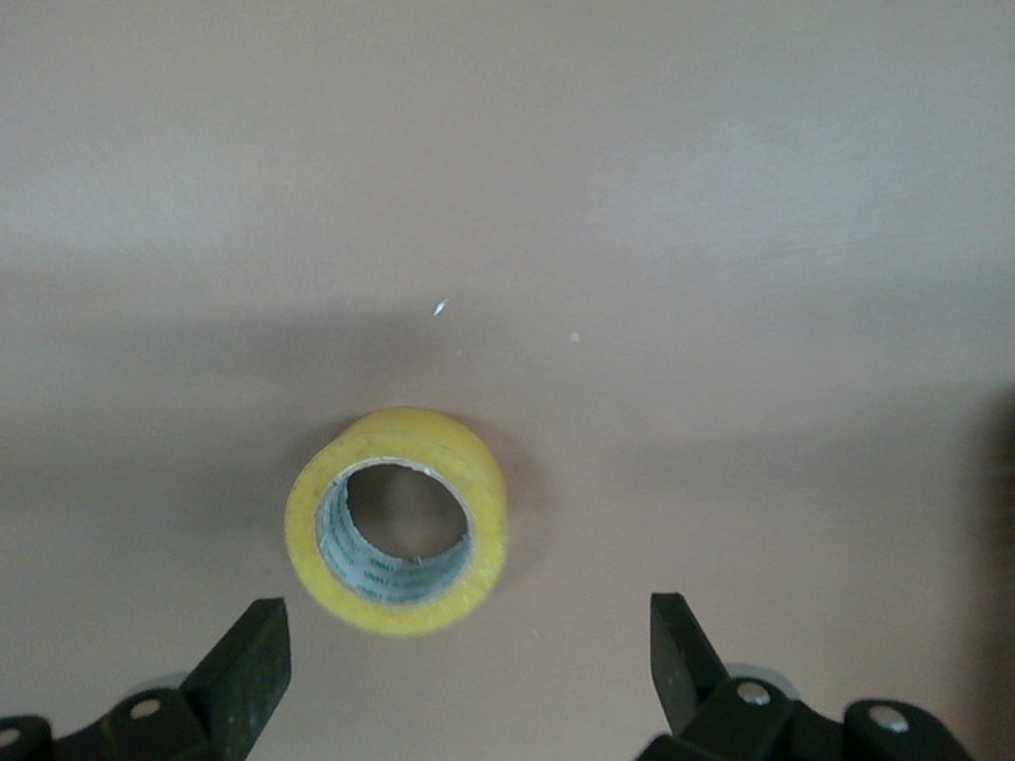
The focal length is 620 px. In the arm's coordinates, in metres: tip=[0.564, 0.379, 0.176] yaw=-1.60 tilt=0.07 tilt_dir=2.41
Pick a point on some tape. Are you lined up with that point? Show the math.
Tape: pixel (392, 595)
Going straight down, the gripper lands at: (503, 438)
Error right in the picture ~ -0.055 m
Error up in the picture ~ -0.072 m
Picture right, in the arm's axes = (cos(yaw), sin(yaw)) = (cos(-1.60), sin(-1.60)) = (-0.029, -1.000)
Picture up, in the arm's axes = (-sin(yaw), cos(yaw)) = (1.000, -0.029)
Move = error right * picture right + error up * picture up = -0.055 * (-0.029, -1.000) + (-0.072) * (1.000, -0.029) = (-0.070, 0.057) m
New position = tip + move = (0.564, 0.379) + (-0.070, 0.057) = (0.494, 0.436) m
Length of the move = sqrt((-0.070)**2 + 0.057**2) = 0.090 m
Lined up (within 0.02 m)? 0.090 >= 0.02, so no
